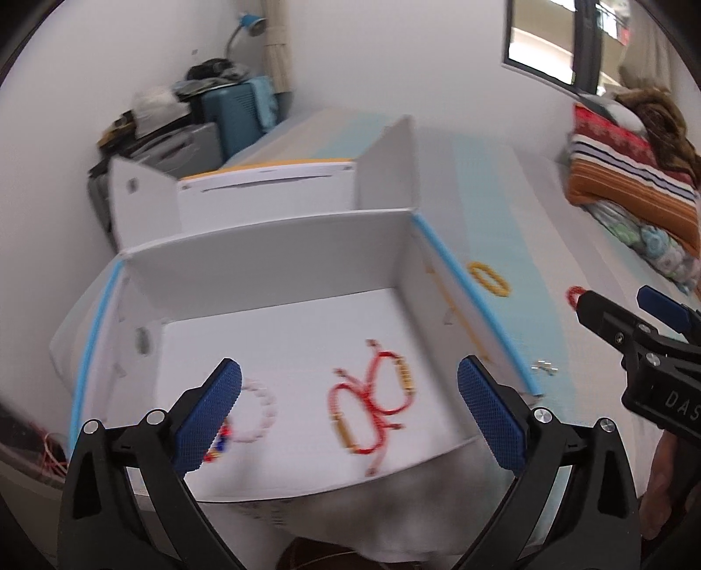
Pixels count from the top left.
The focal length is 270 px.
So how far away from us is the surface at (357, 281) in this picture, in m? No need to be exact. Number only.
0.34
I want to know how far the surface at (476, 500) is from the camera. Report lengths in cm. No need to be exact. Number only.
18
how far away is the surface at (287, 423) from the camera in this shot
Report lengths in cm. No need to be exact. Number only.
23
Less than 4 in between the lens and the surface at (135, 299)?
No.
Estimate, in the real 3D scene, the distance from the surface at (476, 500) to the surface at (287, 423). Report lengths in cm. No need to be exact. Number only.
20
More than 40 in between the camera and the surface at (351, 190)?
No.
